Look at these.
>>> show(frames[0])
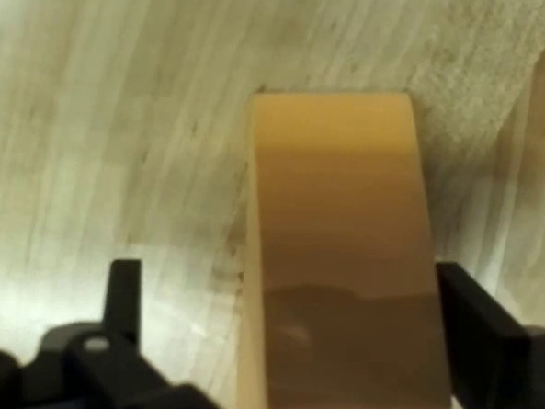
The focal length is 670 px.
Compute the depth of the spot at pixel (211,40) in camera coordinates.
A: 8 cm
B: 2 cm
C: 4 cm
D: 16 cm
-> D: 16 cm
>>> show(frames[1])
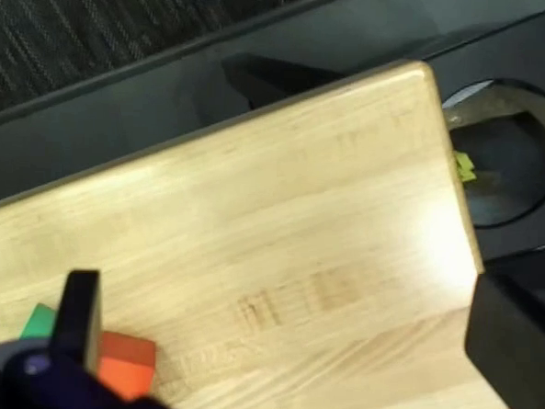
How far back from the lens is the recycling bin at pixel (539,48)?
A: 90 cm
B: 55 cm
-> A: 90 cm
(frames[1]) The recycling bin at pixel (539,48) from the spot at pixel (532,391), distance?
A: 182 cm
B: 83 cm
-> B: 83 cm
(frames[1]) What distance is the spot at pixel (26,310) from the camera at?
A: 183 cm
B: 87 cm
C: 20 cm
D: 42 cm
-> D: 42 cm
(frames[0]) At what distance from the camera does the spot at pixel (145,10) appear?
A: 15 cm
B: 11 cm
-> A: 15 cm
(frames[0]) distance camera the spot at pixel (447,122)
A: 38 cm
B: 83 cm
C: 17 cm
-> C: 17 cm
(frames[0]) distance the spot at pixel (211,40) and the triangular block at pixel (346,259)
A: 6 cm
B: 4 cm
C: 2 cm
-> A: 6 cm
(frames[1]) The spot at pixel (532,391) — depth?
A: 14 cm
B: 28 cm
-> A: 14 cm
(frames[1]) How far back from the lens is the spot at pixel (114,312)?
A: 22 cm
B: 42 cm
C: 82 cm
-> B: 42 cm
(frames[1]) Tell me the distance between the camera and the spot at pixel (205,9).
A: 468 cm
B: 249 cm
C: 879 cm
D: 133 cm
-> D: 133 cm
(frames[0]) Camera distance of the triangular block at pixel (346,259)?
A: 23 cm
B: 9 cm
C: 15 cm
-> C: 15 cm
